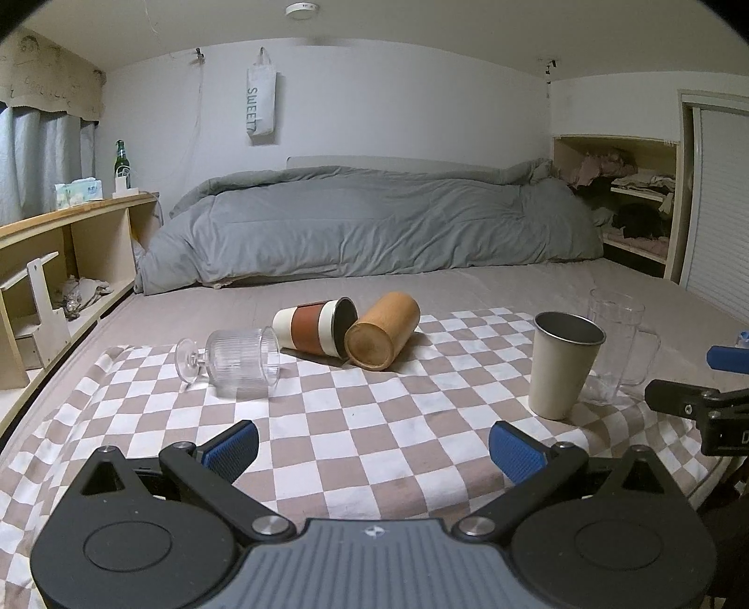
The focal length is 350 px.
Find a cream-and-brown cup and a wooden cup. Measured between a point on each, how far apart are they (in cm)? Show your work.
Cream-and-brown cup: at (313, 328), depth ≈ 43.8 cm
Wooden cup: at (378, 337), depth ≈ 42.0 cm
Gap across the image ≈ 8.3 cm
Depth gap = 43.8 − 42.0 = 1.8 cm
Total distance = √(gap across the image² + depth gap²) = √(8.3² + 1.8²) = 8.5 cm
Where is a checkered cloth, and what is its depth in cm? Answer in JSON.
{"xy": [352, 442], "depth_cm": 32.4}
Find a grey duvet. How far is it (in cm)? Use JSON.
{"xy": [316, 220], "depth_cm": 106.5}
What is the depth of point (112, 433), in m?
0.301
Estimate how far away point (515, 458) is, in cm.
11.8
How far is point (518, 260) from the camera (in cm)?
123.6
